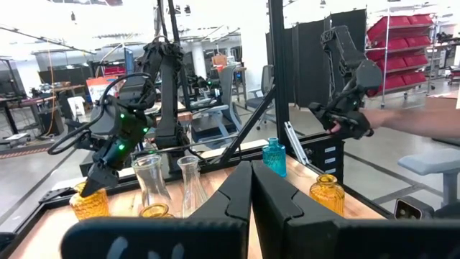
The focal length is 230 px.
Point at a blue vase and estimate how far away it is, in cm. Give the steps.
Pixel: (274, 151)
Opposite edges: (263, 158), (285, 157)
Apparent size = √((285 - 263)² + (158 - 157)²) = 22 px
Physical size ≈ 6.0 cm
Depth = focal length · physical size / apparent size = 230 · 6.0 / 22 = 62.7 cm
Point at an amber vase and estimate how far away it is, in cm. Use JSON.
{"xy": [326, 191], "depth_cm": 42.4}
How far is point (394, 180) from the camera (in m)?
2.174
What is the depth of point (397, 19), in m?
4.173
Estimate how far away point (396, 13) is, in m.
4.287
